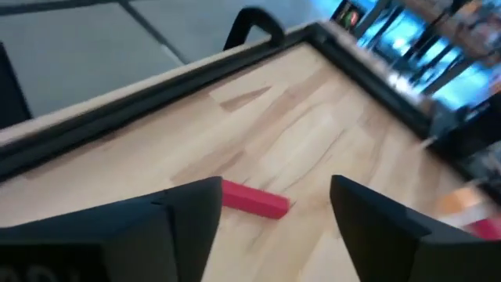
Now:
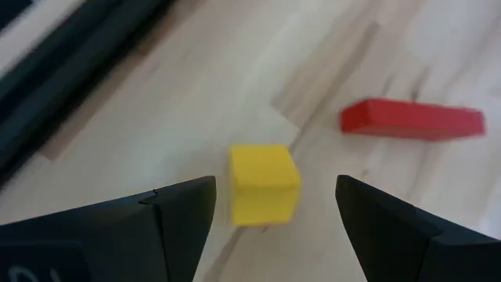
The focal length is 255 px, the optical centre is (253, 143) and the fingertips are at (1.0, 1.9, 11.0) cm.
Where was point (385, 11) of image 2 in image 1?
[251, 146]
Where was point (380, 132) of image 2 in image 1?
[231, 204]
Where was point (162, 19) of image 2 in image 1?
[123, 127]
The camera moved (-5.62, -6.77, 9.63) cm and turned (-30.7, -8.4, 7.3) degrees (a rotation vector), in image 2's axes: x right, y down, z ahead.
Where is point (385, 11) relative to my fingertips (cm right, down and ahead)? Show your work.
In image 1: (251, 146)
Lens distortion: small
With the camera's turn undone = (251, 146) rotated by (30.7, 8.4, -7.3) degrees = (283, -7)
Disparity in x = 283 - 385 = -102 px
Pixels from centre = 283 - 253 = 30 px
Depth = (focal length * move right - pixels from centre * move ahead) / disparity = (255 * (-5.62) - 30 * 9.63) / (-102) = (-1433.1 - 288.9) / (-102) = -1722 / (-102) = 16.9 cm
Right of the camera ~ 8.9 cm
Down from the camera ~ -8.9 cm
From the fingertips = (right, down, depth) - fingertips = (8.9, -8.9, 16.9) - (1.0, 1.9, 11.0) = (7.9, -10.8, 5.9) cm
Would closing now pinch that exact spot? no
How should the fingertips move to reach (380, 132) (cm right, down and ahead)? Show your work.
In image 1: (231, 204)
Lens distortion: small
With the camera's turn undone = (231, 204) rotated by (30.7, 8.4, -7.3) degrees = (268, 64)
Disparity in x = 268 - 380 = -112 px
Pixels from centre = 268 - 253 = 15 px
Depth = (focal length * move right - pixels from centre * move ahead) / disparity = (255 * (-5.62) - 15 * 9.63) / (-112) = (-1433.1 - 144.45) / (-112) = -1577.55 / (-112) = 14.1 cm
Right of the camera = (x - centre x) * depth / focal length = (380 - 253) * 14.1 / 255 = 7.0 cm
Down from the camera = (y - centre y) * depth / focal length = (132 - 143) * 14.1 / 255 = -0.6 cm
From the fingertips = (right, down, depth) - fingertips = (7.0, -0.6, 14.1) - (1.0, 1.9, 11.0) = (6.0, -2.5, 3.1) cm
Would closing now pinch that exact spot? no
